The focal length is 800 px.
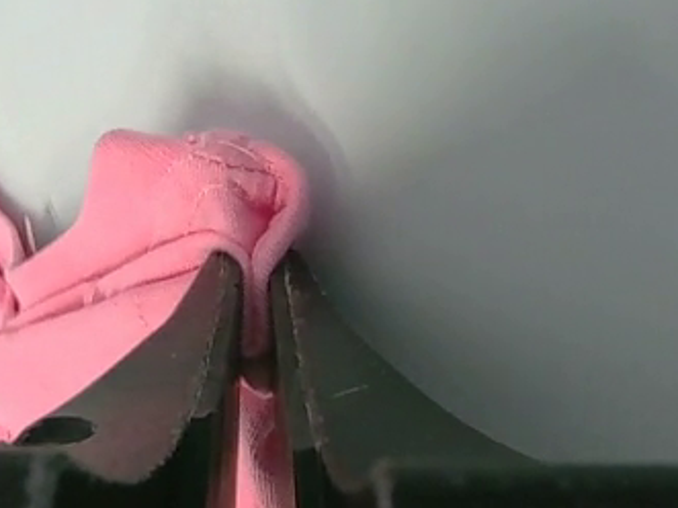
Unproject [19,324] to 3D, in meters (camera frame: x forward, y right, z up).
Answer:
(0.198, -0.082, -0.018)

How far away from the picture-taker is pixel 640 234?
101 mm

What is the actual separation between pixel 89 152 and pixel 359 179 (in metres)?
0.09

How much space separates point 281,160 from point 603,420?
0.215 feet

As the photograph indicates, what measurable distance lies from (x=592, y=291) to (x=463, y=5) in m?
0.04

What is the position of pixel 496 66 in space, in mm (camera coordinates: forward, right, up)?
(112, 21, 25)

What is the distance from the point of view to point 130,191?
0.511 feet

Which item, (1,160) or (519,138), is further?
(1,160)

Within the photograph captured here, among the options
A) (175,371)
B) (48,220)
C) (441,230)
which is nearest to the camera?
(175,371)

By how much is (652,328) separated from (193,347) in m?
0.06

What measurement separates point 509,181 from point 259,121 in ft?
0.17

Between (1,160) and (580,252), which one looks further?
(1,160)

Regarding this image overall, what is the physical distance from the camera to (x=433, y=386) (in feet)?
0.41

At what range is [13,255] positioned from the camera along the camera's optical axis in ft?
0.69

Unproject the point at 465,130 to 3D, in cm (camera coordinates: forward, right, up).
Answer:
(11.6, 1.8, 1.7)

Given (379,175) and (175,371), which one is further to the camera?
(379,175)

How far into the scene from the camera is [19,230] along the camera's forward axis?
22.0cm

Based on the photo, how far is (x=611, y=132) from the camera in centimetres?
10.2

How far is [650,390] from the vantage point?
0.10 meters

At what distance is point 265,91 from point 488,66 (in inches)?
1.84

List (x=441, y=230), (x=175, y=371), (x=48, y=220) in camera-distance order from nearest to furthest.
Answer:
(x=175, y=371), (x=441, y=230), (x=48, y=220)

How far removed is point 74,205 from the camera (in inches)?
7.78

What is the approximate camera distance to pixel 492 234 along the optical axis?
0.377 feet
